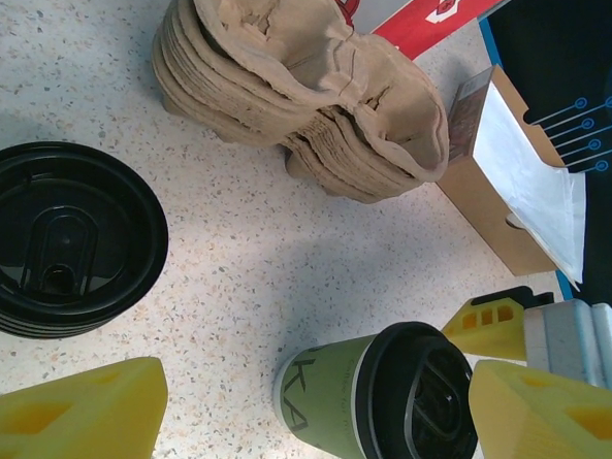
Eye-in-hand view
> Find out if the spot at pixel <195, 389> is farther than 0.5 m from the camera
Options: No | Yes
No
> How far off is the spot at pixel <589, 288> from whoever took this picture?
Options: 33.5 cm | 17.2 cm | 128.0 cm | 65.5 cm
65.5 cm
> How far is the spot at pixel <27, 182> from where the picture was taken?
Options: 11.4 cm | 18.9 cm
18.9 cm
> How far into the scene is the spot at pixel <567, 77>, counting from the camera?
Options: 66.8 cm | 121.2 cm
66.8 cm
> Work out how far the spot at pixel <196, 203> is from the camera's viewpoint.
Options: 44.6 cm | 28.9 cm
28.9 cm
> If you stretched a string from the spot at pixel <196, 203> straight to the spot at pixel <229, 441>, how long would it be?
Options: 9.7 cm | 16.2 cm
16.2 cm
